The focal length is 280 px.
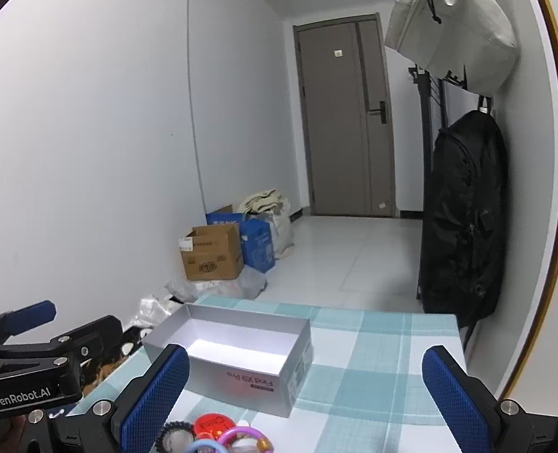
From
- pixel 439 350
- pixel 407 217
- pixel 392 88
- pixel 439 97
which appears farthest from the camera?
pixel 407 217

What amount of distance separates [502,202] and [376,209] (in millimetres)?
2122

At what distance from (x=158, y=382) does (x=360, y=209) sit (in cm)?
257.5

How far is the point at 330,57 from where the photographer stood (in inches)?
87.53

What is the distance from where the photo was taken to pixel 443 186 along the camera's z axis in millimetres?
441

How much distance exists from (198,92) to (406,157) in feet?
5.688

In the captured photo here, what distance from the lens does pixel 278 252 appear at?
173.2 centimetres

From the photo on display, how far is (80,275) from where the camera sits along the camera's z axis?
2.762 ft

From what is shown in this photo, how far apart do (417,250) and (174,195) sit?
1.450m

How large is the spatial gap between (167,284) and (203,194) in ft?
1.720

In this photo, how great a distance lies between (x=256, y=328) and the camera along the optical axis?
32.4 cm

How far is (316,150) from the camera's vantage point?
2555mm

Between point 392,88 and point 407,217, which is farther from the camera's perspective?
point 407,217

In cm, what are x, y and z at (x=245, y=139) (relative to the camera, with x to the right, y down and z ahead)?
(-23.3, -59.8, 184.5)

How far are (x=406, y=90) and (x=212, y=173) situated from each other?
1748 millimetres

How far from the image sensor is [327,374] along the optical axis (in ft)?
0.914

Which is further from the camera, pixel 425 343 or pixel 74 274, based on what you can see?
pixel 74 274

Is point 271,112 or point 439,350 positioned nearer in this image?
point 439,350

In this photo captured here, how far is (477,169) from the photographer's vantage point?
377 mm

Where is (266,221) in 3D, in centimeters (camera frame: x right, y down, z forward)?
(-7.1, -2.8, 160.0)

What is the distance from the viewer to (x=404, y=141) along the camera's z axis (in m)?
2.156

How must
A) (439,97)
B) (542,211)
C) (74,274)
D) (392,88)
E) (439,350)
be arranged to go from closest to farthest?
(439,350), (542,211), (74,274), (439,97), (392,88)

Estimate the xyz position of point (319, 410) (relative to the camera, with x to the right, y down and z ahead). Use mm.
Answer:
(36, 179, 229)
